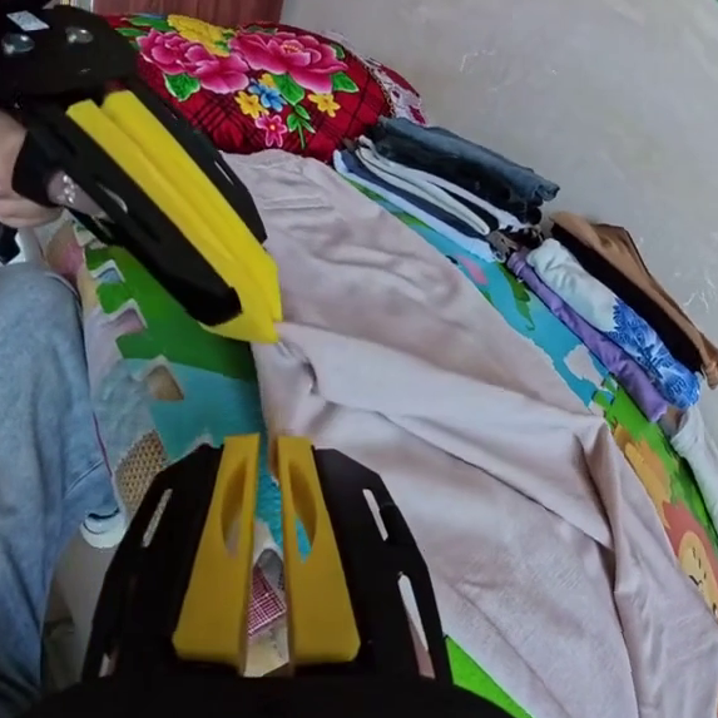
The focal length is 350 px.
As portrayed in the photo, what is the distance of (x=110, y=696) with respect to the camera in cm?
2.7

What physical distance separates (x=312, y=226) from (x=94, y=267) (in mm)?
305

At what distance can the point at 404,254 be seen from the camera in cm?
54.9

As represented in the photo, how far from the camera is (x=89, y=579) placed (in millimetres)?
632

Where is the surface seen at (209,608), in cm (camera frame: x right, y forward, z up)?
(-2.7, 5.2, -4.7)

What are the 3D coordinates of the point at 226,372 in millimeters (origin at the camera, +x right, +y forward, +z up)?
(-114, 291, -9)

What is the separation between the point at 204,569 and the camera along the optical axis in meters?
0.06

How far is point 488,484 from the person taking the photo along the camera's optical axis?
0.929 feet

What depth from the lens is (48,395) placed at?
300 millimetres

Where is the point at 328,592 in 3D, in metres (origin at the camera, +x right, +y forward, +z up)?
(-0.004, 0.061, -0.047)

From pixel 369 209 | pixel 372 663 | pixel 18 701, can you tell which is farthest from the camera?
pixel 369 209

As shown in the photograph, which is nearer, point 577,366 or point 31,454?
point 31,454

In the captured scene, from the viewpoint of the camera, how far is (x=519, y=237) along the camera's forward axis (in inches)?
33.05

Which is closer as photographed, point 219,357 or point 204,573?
point 204,573

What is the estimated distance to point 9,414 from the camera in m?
0.25

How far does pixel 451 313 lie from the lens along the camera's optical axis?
1.613 ft

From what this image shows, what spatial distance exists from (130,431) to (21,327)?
0.21 m

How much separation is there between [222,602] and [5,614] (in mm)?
473

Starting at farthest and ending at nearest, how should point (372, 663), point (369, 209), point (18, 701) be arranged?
point (369, 209) → point (18, 701) → point (372, 663)

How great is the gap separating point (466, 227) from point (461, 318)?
37.4 cm

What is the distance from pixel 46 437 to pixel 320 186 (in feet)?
1.92

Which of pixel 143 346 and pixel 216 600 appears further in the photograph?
pixel 143 346

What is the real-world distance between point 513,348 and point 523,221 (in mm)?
451
